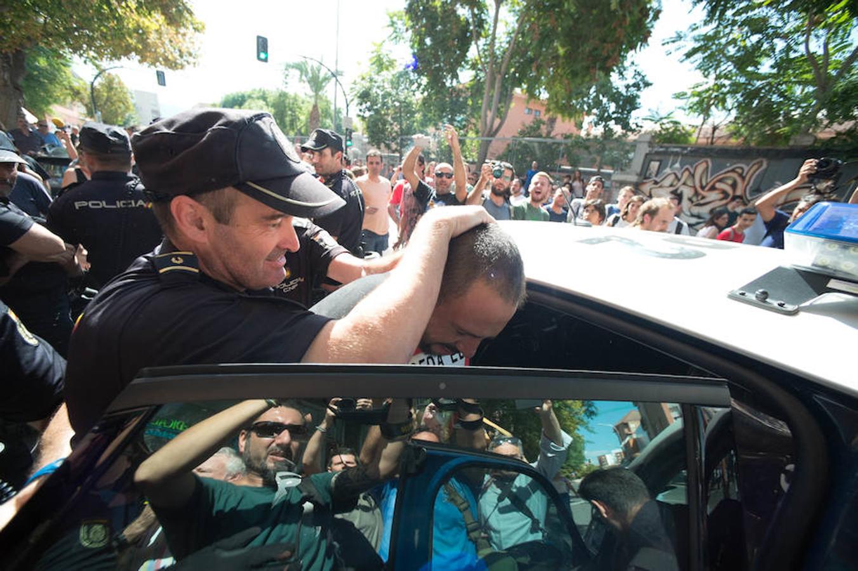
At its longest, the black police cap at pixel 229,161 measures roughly 0.304 m.
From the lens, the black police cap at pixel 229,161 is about 0.665 m away.
